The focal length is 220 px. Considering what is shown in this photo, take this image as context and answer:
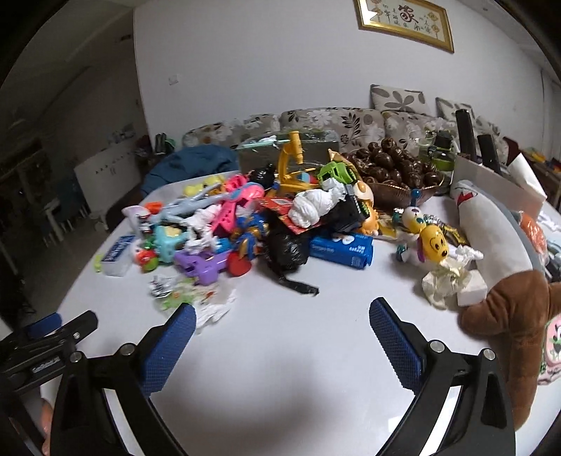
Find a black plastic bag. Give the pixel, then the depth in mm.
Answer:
(288, 249), 248 mm

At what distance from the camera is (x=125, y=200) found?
1.072 meters

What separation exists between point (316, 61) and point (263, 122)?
0.679 m

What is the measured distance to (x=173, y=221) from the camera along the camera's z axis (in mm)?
313

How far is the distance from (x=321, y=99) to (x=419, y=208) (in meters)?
1.438

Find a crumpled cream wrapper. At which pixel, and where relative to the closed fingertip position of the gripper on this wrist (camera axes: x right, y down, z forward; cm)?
(444, 284), offset (17.8, 0.9, 5.8)

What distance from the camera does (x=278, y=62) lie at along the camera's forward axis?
1204 mm

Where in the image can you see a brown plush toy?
[512,316]

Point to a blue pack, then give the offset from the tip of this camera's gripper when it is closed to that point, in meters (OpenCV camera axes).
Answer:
[342, 251], offset (0.073, -0.027, 0.129)

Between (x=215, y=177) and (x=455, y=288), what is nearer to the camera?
(x=455, y=288)

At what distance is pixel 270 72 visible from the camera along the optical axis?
49.19 inches

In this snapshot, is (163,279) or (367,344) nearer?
(367,344)

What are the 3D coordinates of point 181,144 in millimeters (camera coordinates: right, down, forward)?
(-848, -837, 1540)

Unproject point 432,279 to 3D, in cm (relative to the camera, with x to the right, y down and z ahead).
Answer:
(17.1, 4.0, 20.1)

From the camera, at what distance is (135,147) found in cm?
253.2

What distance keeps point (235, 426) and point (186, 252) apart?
0.236m

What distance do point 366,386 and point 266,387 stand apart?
0.089 metres

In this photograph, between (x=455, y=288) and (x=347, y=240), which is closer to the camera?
(x=455, y=288)

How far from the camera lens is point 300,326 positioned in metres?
0.211

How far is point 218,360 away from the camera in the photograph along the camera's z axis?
0.610 ft

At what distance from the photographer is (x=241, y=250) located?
0.255 meters
